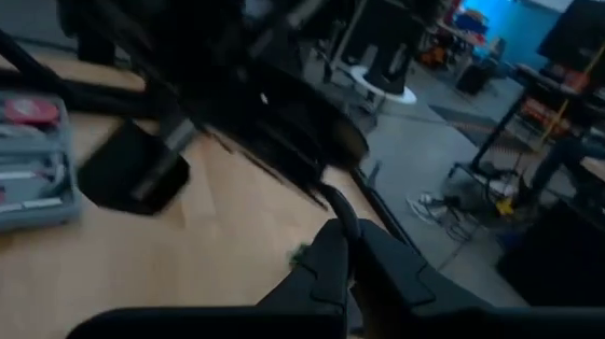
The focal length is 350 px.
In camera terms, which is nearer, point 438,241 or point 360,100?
point 438,241

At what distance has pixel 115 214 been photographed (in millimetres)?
444

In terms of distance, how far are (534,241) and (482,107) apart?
3.804 m

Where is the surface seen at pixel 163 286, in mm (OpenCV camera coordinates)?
(-153, 130, 390)

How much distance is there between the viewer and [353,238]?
90mm

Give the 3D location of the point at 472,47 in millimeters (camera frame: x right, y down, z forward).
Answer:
(2561, -1829, 5128)

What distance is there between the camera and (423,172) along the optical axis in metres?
2.814

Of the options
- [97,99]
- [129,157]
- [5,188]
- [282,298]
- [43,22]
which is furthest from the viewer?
[43,22]

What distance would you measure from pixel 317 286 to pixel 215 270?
39.5 cm

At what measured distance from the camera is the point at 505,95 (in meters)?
5.060

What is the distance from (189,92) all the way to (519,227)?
2684mm

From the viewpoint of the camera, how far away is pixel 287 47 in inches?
7.54

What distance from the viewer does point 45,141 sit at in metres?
0.470

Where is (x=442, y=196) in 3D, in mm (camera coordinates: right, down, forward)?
(1054, 203, 2572)

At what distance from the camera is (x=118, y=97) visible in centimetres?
61.9

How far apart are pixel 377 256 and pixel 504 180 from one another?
298.7cm

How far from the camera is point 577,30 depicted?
2205 mm

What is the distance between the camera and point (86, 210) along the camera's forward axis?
43.4 centimetres

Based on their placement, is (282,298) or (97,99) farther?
(97,99)

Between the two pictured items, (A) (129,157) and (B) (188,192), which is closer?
(A) (129,157)

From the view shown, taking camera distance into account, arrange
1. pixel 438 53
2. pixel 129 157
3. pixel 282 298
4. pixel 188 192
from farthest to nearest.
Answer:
pixel 438 53 > pixel 188 192 > pixel 129 157 > pixel 282 298

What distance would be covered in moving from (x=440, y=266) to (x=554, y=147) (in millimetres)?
1307

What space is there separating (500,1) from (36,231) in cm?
590.0
